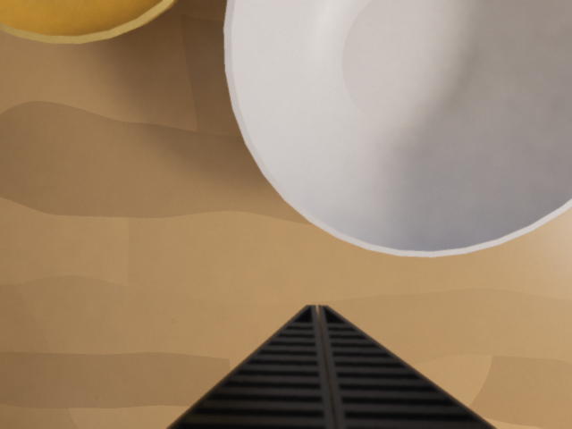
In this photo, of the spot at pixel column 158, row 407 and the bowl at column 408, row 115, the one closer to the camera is the bowl at column 408, row 115.
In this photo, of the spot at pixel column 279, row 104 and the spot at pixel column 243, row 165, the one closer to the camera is the spot at pixel column 279, row 104.
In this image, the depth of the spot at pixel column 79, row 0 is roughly nineteen centimetres.
